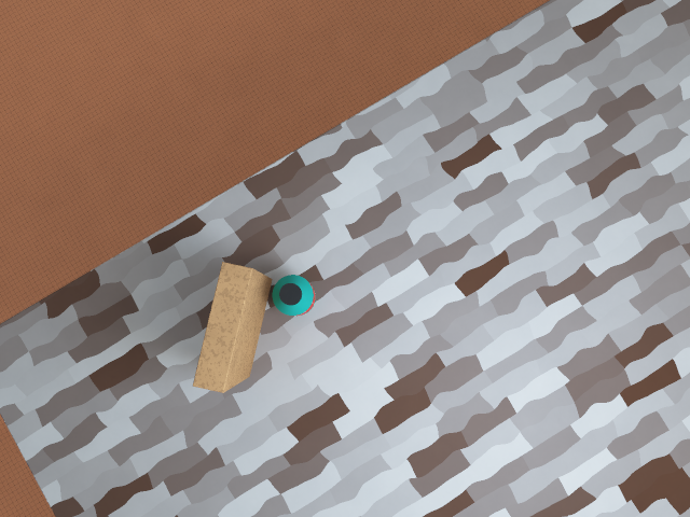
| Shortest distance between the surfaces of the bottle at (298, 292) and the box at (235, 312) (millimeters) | 15 |
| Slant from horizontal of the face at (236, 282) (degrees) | 0 |
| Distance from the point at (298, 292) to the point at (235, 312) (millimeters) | 111 |
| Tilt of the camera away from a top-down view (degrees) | 6 |
